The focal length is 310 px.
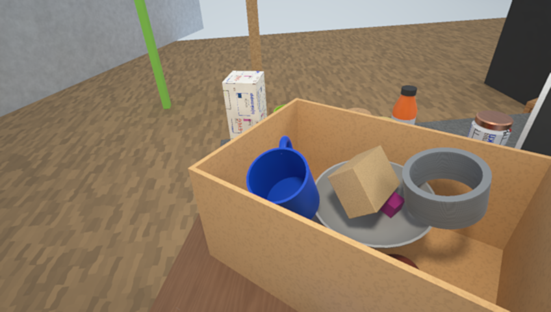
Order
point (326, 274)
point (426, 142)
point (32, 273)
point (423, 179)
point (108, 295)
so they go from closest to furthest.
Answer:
point (326, 274)
point (423, 179)
point (426, 142)
point (108, 295)
point (32, 273)

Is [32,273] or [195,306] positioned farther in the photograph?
[32,273]

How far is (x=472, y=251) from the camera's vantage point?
0.466 m

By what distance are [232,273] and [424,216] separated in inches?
10.97

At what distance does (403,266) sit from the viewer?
0.850 ft

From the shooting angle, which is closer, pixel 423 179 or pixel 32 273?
pixel 423 179

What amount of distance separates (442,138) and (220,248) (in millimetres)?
360

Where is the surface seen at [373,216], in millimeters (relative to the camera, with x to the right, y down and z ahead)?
(139, 86, 433)

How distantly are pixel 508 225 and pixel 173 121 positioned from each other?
2.200 meters

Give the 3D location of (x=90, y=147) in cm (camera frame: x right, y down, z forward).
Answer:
(-123.4, -5.9, 204.2)

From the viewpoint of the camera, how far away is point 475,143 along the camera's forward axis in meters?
0.416

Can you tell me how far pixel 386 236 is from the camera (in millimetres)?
405

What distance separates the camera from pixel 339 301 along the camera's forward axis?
1.101 feet

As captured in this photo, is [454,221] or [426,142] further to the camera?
[426,142]

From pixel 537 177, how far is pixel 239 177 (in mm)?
402

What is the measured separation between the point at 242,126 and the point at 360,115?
25.4cm

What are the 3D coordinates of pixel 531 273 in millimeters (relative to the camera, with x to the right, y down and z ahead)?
(256, 118, 306)

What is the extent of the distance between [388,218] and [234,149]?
239mm

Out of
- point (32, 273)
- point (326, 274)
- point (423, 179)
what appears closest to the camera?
point (326, 274)

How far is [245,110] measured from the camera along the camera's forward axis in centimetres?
62.0

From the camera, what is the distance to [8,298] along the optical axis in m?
1.138

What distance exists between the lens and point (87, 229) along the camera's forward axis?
1.412 m

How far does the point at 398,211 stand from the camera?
17.05 inches
